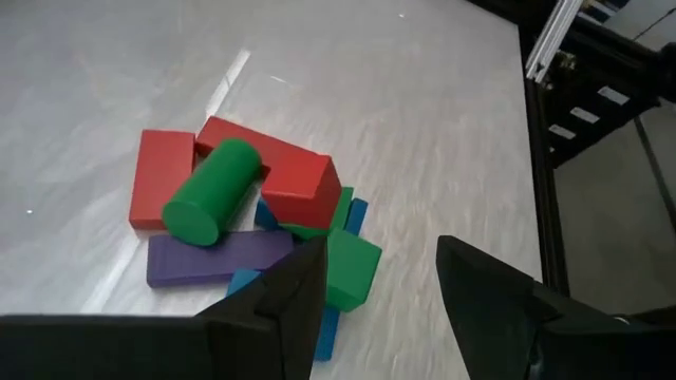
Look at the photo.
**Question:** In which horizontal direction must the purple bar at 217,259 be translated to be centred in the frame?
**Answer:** Right.

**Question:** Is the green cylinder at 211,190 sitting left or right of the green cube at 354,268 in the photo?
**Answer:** Left.

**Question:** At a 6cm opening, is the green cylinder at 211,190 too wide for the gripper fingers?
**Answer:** No.

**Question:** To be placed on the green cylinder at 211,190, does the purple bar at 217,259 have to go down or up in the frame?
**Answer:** Up.

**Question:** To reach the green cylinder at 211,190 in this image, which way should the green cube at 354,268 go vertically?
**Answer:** Up.

